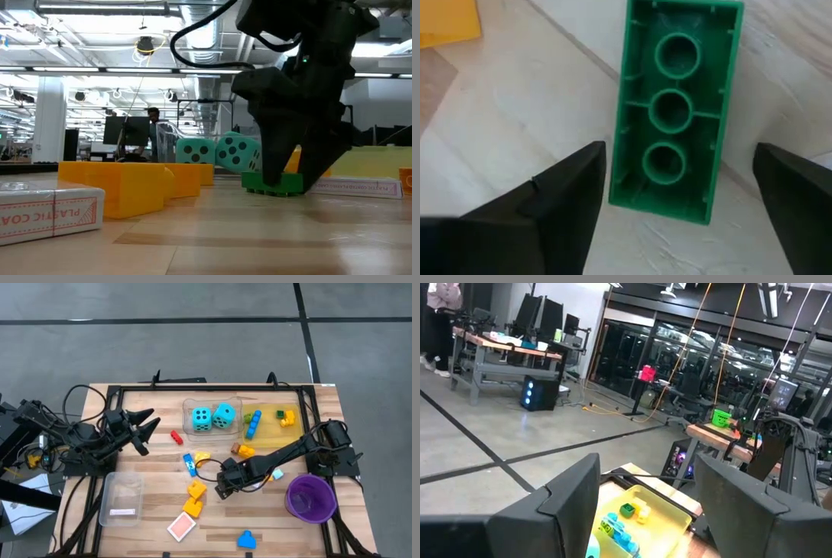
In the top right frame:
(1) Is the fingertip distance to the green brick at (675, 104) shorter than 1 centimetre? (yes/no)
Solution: No
